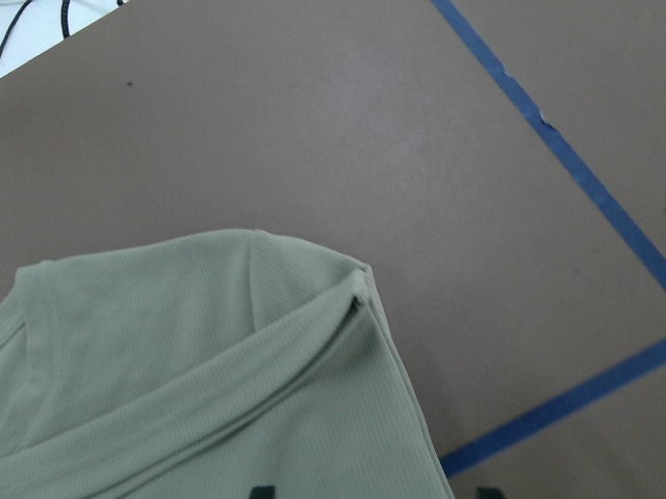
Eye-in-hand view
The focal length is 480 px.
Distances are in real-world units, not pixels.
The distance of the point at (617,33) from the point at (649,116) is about 5.9 centimetres.
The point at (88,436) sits 26.9 centimetres from the camera.
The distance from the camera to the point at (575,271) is 24.5 centimetres.
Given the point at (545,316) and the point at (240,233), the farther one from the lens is the point at (240,233).
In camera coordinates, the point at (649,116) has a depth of 26.2 centimetres.
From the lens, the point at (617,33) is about 28.2 centimetres away.
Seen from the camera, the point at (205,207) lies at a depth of 30.4 centimetres.
